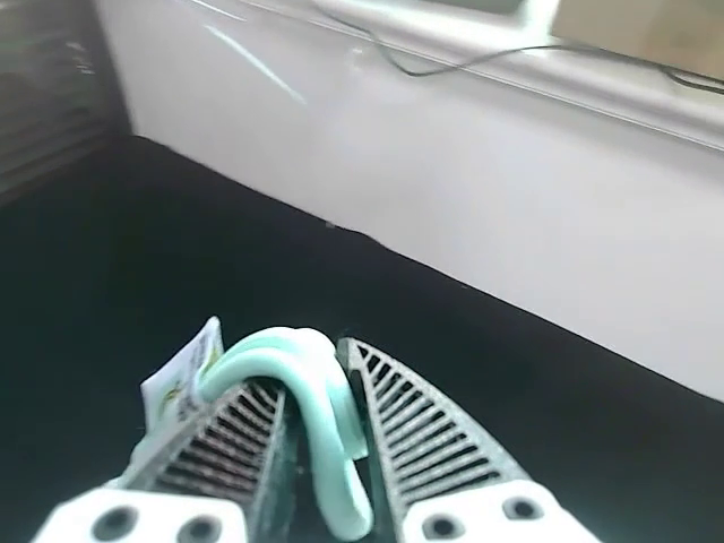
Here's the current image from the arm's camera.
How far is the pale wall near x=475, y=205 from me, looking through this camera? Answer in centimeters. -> Approx. 50.7 cm
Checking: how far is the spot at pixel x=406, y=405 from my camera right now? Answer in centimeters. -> Approx. 10.4 cm
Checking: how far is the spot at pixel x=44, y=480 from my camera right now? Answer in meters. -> Approx. 0.435 m
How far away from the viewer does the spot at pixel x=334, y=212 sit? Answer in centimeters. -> Approx. 59.9 cm
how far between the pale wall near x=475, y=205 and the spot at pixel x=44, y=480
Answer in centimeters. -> Approx. 45.7 cm
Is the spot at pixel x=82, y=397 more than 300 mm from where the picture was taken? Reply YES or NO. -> YES
